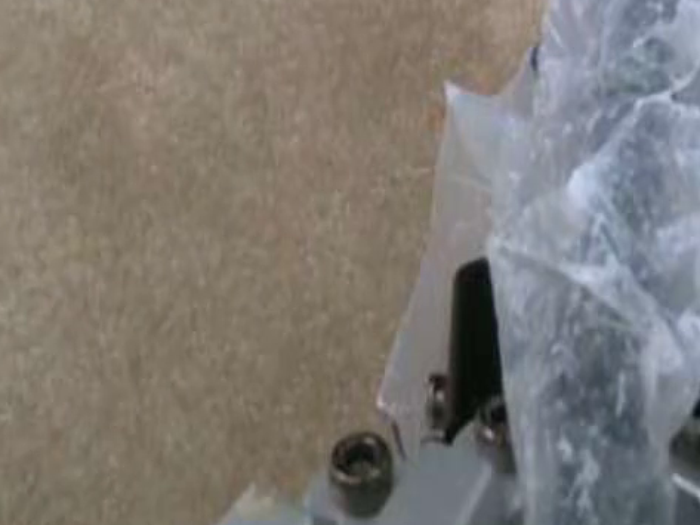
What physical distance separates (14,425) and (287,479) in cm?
12.5

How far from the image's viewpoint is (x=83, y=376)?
372 mm

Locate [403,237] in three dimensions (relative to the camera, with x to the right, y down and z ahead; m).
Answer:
(0.030, -0.010, 0.395)

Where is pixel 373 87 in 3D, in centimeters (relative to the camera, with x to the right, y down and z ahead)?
(1.6, -7.6, 42.4)

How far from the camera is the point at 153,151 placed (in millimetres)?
410

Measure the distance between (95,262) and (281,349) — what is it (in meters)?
0.099

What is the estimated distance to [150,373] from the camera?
37.2 cm

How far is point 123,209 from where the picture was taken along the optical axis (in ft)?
1.312

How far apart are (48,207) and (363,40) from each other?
0.179 meters

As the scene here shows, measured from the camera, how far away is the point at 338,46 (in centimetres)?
43.2

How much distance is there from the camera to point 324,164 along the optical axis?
0.408 metres

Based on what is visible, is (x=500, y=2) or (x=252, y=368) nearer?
(x=252, y=368)

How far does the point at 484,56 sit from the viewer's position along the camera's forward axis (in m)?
0.431

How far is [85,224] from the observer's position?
39.8 centimetres

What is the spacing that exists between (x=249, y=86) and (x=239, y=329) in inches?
4.27

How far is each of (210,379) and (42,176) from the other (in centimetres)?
12.2

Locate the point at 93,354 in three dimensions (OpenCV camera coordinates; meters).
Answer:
(-0.119, 0.033, 0.376)

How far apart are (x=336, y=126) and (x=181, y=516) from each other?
17.2 cm

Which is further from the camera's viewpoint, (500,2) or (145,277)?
(500,2)

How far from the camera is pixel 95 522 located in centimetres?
35.2
